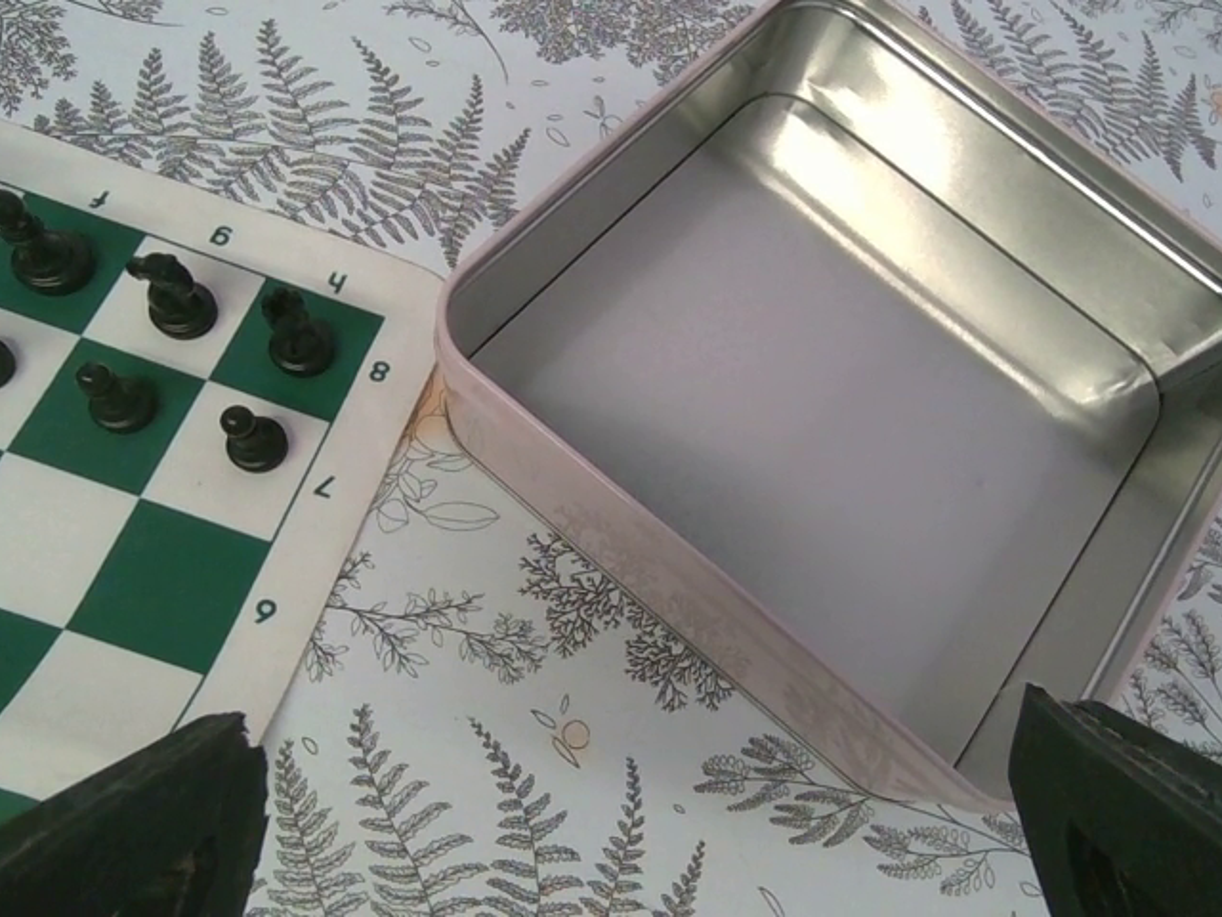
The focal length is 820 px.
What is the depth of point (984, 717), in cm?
23.7
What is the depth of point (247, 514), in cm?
22.1
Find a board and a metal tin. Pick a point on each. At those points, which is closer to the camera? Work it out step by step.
Board: pixel (81, 577), depth ≈ 20.8 cm
Metal tin: pixel (863, 363), depth ≈ 27.0 cm
Comparison: 20.8 < 27.0
Closer to the camera: board
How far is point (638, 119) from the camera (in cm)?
22.1
